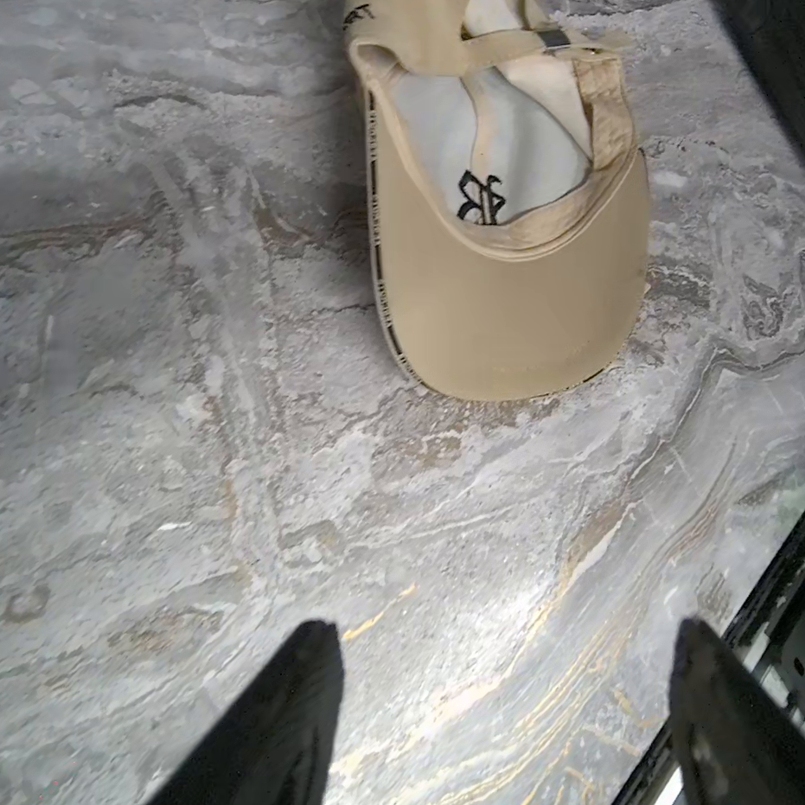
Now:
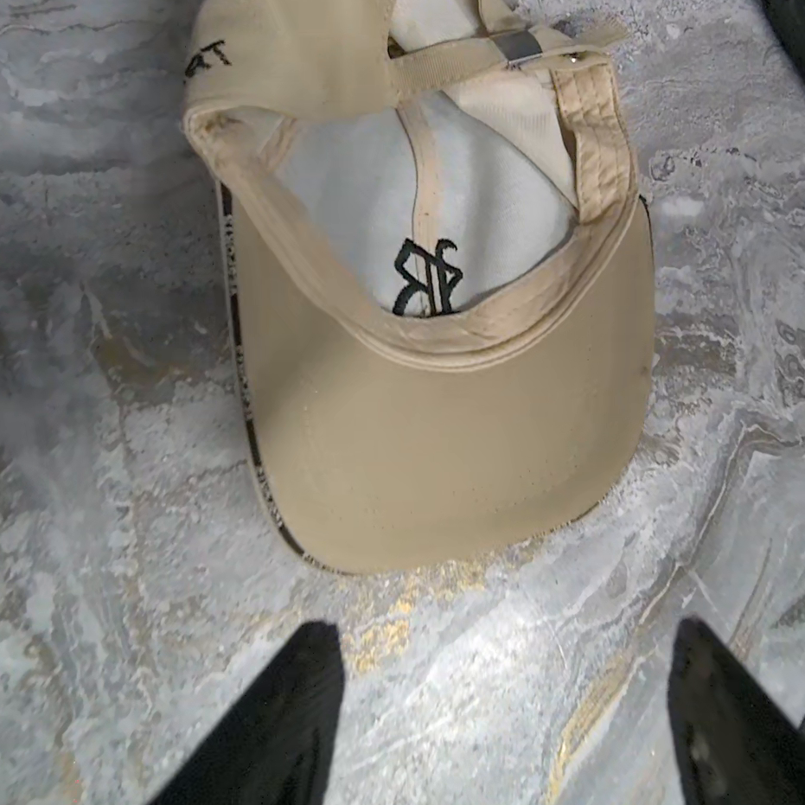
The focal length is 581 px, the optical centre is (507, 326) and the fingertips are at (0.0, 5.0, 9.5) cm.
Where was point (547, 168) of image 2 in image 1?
[571, 128]
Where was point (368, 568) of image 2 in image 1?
[442, 392]
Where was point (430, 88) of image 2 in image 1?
[488, 64]
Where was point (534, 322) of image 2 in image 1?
[559, 234]
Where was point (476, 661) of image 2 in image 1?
[508, 479]
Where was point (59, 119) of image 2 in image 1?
[235, 59]
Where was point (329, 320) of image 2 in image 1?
[427, 205]
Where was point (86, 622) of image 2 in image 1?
[242, 395]
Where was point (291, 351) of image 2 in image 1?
[401, 225]
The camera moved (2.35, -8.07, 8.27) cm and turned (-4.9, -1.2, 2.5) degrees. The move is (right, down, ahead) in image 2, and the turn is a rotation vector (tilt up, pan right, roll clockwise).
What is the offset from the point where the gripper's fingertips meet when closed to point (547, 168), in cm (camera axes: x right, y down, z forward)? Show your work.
Match in image 1: (571, 128)
Lens distortion: small, but non-square pixels can throw off triangulation
Depth by eye ~ 27.5 cm
Right of the camera ~ 1.9 cm
Down from the camera ~ -7.0 cm
From the fingertips = (right, down, depth) - fingertips = (1.9, -7.0, 27.5) - (0.0, 5.0, 9.5) = (1.9, -12.0, 18.0) cm
Would the fingertips close on that exact spot? no
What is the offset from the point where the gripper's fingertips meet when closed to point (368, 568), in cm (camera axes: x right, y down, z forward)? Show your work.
Match in image 1: (442, 392)
Lens distortion: small
With the camera's turn undone = (442, 392) rotated by (4.9, 1.2, -2.5) degrees = (456, 344)
Parallax in y = 344 - 568 = -224 px
Pixels from centre = 344 - 326 = 18 px
Depth = (focal length * move down - pixels from centre * move ahead) / parallax = (581 * (-8.07) - 18 * 8.27) / (-224) = (-4688.67 - 148.86) / (-224) = -4837.53 / (-224) = 21.6 cm
Right of the camera ~ -5.2 cm
Down from the camera ~ 8.4 cm
From the fingertips = (right, down, depth) - fingertips = (-5.2, 8.4, 21.6) - (0.0, 5.0, 9.5) = (-5.2, 3.4, 12.1) cm
Would the fingertips close on that exact spot? no
